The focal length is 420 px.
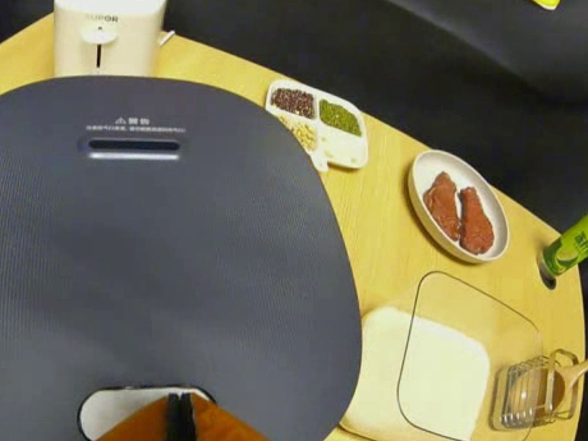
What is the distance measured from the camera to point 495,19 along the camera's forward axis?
0.54 m

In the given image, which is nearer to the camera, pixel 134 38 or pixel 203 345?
pixel 203 345

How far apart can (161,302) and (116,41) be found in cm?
34.0

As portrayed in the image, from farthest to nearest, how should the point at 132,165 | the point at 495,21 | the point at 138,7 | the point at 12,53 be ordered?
the point at 495,21
the point at 12,53
the point at 138,7
the point at 132,165

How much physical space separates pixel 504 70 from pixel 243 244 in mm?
683

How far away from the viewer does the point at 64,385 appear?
11.3 centimetres

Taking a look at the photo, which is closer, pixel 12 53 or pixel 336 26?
pixel 12 53

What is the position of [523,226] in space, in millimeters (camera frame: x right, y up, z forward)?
(380, -8, 593)

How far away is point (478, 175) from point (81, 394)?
0.59 metres

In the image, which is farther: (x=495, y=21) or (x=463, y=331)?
(x=495, y=21)

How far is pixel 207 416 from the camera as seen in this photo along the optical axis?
0.12 m

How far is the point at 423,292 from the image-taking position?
382mm

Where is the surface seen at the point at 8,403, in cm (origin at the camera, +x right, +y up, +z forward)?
(-9.3, -7.3, 10.1)

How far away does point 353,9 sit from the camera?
0.58m

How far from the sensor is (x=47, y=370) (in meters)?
0.11

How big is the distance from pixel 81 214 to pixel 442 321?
0.37 m

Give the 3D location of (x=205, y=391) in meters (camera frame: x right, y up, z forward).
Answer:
(-0.029, -0.070, 0.132)

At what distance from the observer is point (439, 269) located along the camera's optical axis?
18.13 inches

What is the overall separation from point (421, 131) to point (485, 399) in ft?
1.82

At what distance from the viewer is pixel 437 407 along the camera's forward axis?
35.2cm

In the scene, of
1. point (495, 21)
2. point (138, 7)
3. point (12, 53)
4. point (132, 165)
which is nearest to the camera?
point (132, 165)

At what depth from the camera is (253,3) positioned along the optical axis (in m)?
0.58

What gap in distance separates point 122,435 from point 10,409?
0.05 m
